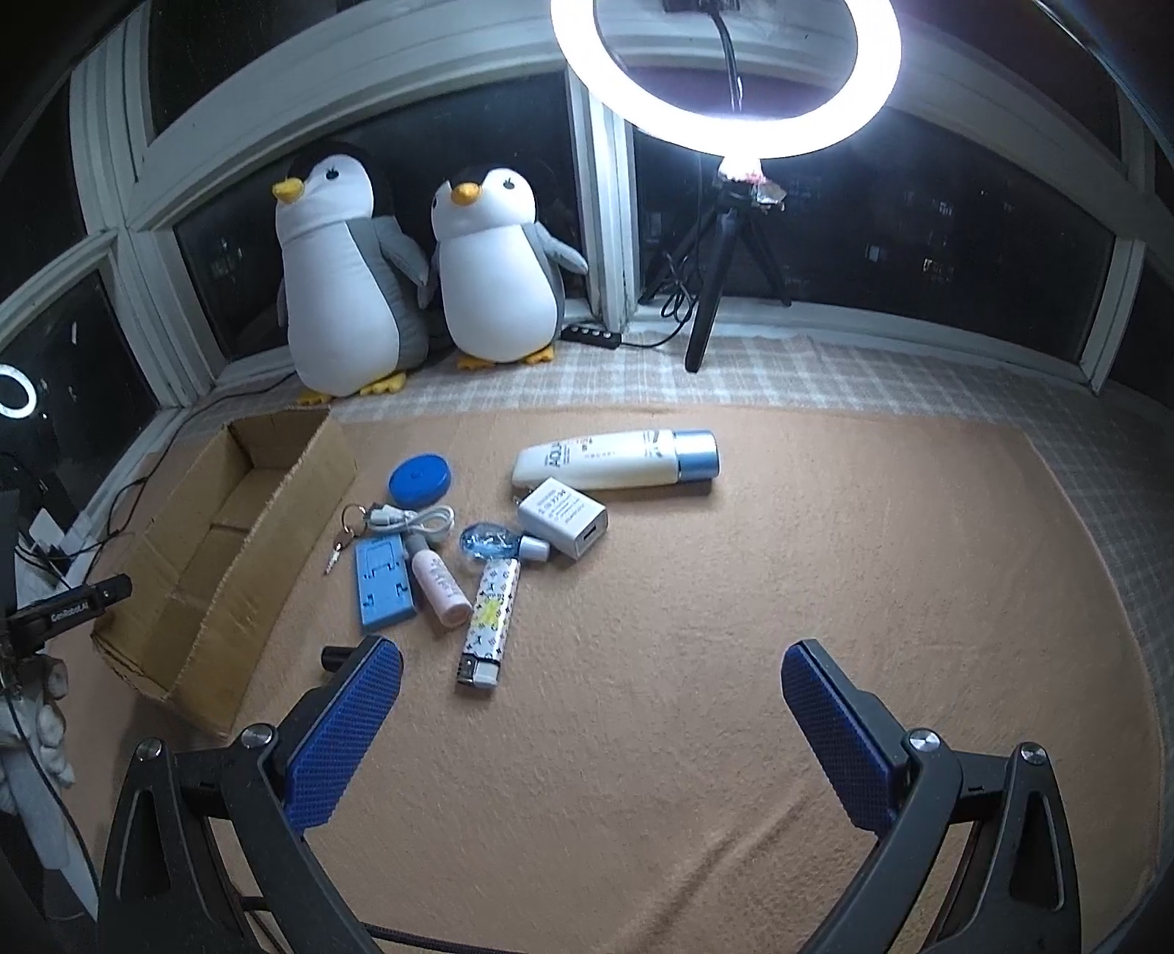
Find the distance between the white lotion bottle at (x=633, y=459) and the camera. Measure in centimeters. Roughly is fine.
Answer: Close to 30 cm.
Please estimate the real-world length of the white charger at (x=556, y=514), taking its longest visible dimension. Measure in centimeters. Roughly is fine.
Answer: 5 cm, roughly.
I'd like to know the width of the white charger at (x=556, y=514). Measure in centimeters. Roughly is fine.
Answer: Approximately 4 cm.
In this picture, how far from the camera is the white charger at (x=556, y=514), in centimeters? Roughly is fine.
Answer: It's about 28 cm away.
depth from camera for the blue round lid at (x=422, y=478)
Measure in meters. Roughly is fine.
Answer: I'd say 0.33 m.
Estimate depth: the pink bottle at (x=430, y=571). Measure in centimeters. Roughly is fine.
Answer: About 26 cm.
